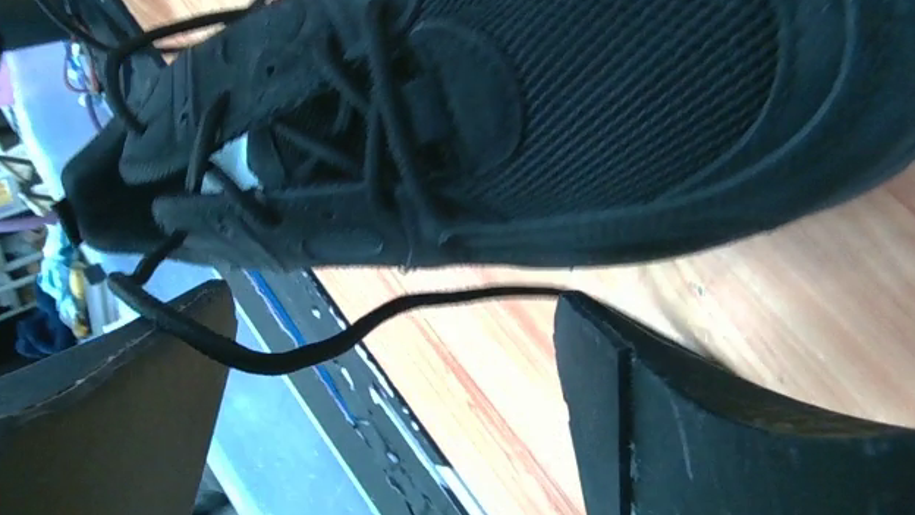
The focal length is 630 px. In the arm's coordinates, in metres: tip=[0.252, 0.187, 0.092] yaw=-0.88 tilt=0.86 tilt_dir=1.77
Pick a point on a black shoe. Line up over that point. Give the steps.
Black shoe: at (628, 62)
Spot straight below the gripper: (583, 189)
Error right in the picture ≈ 0.043 m
Error up in the picture ≈ 0.060 m
Picture right, in the arm's axes = (cos(yaw), sin(yaw)) = (cos(-0.88), sin(-0.88)) = (0.637, -0.771)
Picture up, in the arm's axes = (-sin(yaw), cos(yaw)) = (0.771, 0.637)
Move = error right * picture right + error up * picture up = 0.043 * (0.637, -0.771) + 0.060 * (0.771, 0.637) = (0.074, 0.005) m
Target = tip + move = (0.252, 0.187) + (0.074, 0.005) = (0.326, 0.192) m
Length of the move = sqrt(0.074^2 + 0.005^2) = 0.074 m
Lined up already (within 0.02 m)? 0.074 >= 0.02, so no
